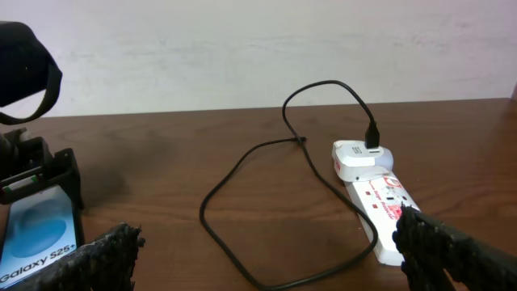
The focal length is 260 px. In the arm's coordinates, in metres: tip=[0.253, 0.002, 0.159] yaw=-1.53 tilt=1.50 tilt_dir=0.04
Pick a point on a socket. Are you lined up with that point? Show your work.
Socket: pixel (378, 201)
Going straight down, the gripper lands: below the image
Gap right in the image: about 0.135 m
Gap up in the image: about 0.166 m
Image right, in the arm's axes = (cos(yaw), sin(yaw)) = (cos(-1.53), sin(-1.53)) = (0.041, -0.999)
Image up, in the arm's axes = (-sin(yaw), cos(yaw)) = (0.999, 0.041)
Move = gap right * image right + gap up * image up = 0.135 * (0.041, -0.999) + 0.166 * (0.999, 0.041) = (0.171, -0.128) m
New position = tip + move = (0.253, 0.002) + (0.171, -0.128) = (0.424, -0.126) m
Length of the move = sqrt(0.171^2 + (-0.128)^2) = 0.214 m
Lined up (within 0.02 m)? 0.214 >= 0.02, so no
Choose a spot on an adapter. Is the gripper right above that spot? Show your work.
Adapter: pixel (355, 158)
Going straight down, the gripper lands: below the image
Gap right in the image: about 0.119 m
Gap up in the image: about 0.213 m
Image right, in the arm's axes = (cos(yaw), sin(yaw)) = (cos(-1.53), sin(-1.53)) = (0.041, -0.999)
Image up, in the arm's axes = (-sin(yaw), cos(yaw)) = (0.999, 0.041)
Move = gap right * image right + gap up * image up = 0.119 * (0.041, -0.999) + 0.213 * (0.999, 0.041) = (0.218, -0.110) m
New position = tip + move = (0.253, 0.002) + (0.218, -0.110) = (0.471, -0.108) m
Length of the move = sqrt(0.218^2 + (-0.110)^2) = 0.244 m
Lined up (within 0.02 m)? 0.244 >= 0.02, so no
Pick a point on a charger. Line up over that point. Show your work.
Charger: pixel (300, 141)
Going straight down, the gripper lands: below the image
Gap right in the image: about 0.073 m
Gap up in the image: about 0.352 m
Image right, in the arm's axes = (cos(yaw), sin(yaw)) = (cos(-1.53), sin(-1.53)) = (0.041, -0.999)
Image up, in the arm's axes = (-sin(yaw), cos(yaw)) = (0.999, 0.041)
Move = gap right * image right + gap up * image up = 0.073 * (0.041, -0.999) + 0.352 * (0.999, 0.041) = (0.355, -0.058) m
New position = tip + move = (0.253, 0.002) + (0.355, -0.058) = (0.608, -0.056) m
Length of the move = sqrt(0.355^2 + (-0.058)^2) = 0.360 m
Lined up already (within 0.02 m)? 0.360 >= 0.02, so no
